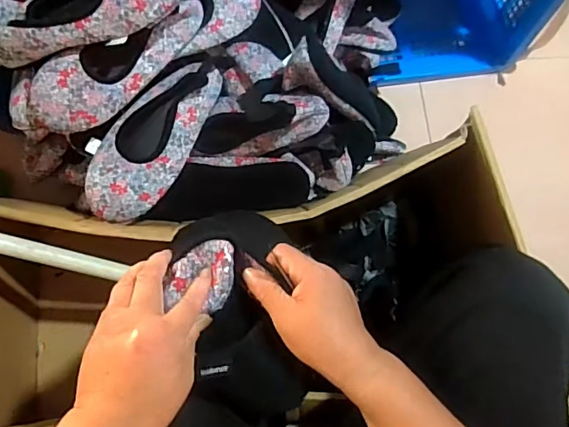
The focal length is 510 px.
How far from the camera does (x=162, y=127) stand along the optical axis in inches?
26.94

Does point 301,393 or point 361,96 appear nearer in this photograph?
point 301,393

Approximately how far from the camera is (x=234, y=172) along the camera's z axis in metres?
0.704

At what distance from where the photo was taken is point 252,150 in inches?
28.08

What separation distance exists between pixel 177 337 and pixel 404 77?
2.771 feet

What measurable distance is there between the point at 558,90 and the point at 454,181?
2.258 ft

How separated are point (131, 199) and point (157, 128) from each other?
0.103 meters

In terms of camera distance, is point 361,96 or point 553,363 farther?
point 361,96

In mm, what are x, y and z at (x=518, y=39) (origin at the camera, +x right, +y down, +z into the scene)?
(465, -345, 1027)

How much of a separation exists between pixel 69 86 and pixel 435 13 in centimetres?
85.9

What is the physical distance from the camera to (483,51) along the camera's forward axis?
112.1 centimetres

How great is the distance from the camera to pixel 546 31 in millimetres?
956

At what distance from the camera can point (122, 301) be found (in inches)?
15.67

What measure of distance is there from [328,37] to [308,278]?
0.566 m

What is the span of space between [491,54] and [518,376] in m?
0.834

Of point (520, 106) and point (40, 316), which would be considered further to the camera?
point (520, 106)

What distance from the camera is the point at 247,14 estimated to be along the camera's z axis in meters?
0.739

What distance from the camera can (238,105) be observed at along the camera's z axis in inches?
28.27

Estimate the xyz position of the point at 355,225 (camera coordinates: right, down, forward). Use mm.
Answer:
(119, 20, 865)

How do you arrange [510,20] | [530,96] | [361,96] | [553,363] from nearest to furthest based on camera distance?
1. [553,363]
2. [361,96]
3. [510,20]
4. [530,96]

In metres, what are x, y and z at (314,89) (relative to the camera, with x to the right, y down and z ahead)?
(0.040, -0.170, 0.698)

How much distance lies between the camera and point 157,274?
1.345ft

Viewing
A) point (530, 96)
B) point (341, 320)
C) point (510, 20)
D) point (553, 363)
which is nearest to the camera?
point (341, 320)
